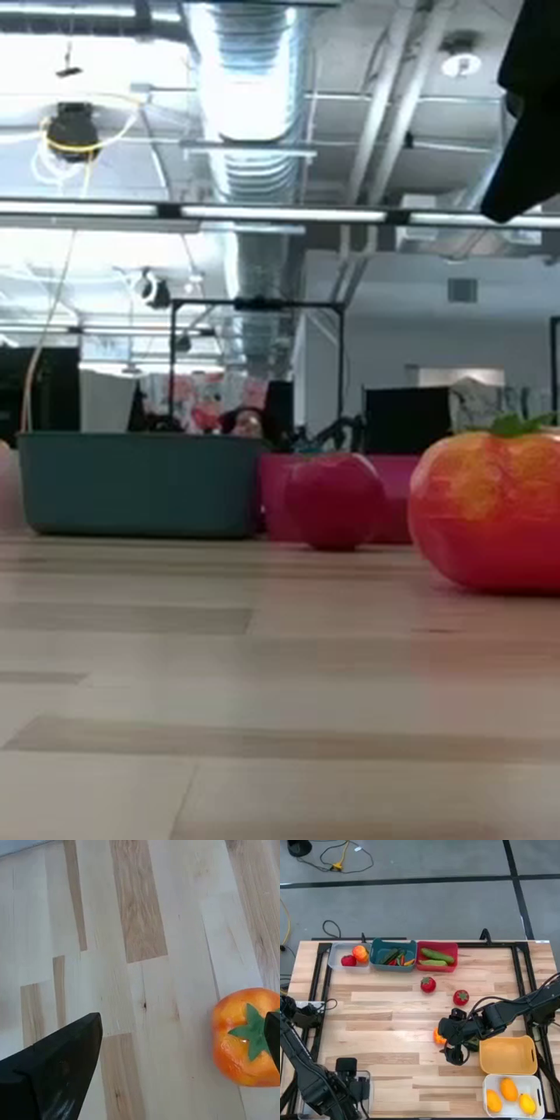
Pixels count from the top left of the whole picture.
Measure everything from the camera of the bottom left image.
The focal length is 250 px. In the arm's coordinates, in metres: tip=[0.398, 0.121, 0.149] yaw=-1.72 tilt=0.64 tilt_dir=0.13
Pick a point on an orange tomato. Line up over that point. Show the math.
Orange tomato: pixel (249, 1037)
Going straight down, the gripper lands at: (201, 1036)
Gap right in the picture ≈ 0.038 m
Gap up in the picture ≈ -0.003 m
Picture right, in the arm's axes = (cos(yaw), sin(yaw)) = (cos(-1.72), sin(-1.72)) = (-0.149, -0.989)
Picture up, in the arm's axes = (-sin(yaw), cos(yaw)) = (0.989, -0.149)
Move = gap right × picture right + gap up × picture up = 0.038 × (-0.149, -0.989) + (-0.003) × (0.989, -0.149) = (-0.009, -0.037) m
Goal = tip + move = (0.398, 0.121) + (-0.009, -0.037) = (0.389, 0.084) m
Length of the move = √((-0.009)² + (-0.037)²) = 0.038 m
Lined up before moving (within 0.02 m)? 0.038 ≥ 0.02, so no
